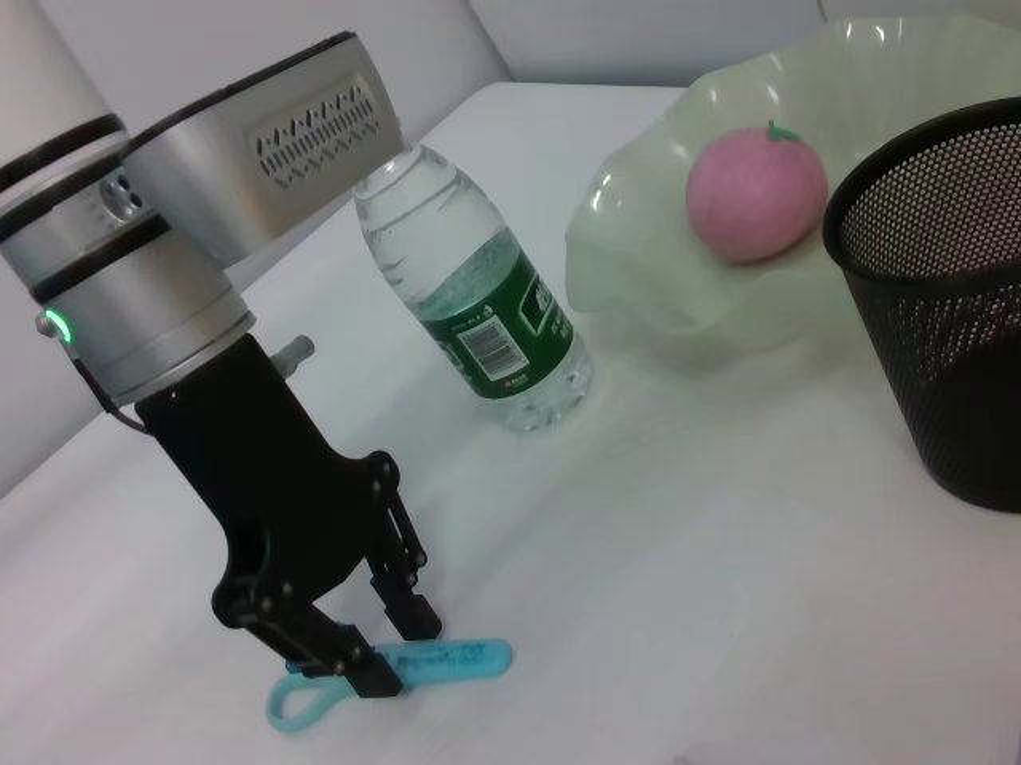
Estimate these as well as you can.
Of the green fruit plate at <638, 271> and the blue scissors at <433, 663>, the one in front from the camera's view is the blue scissors.
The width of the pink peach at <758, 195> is 65 millimetres.
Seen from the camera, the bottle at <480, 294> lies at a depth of 427 millimetres.
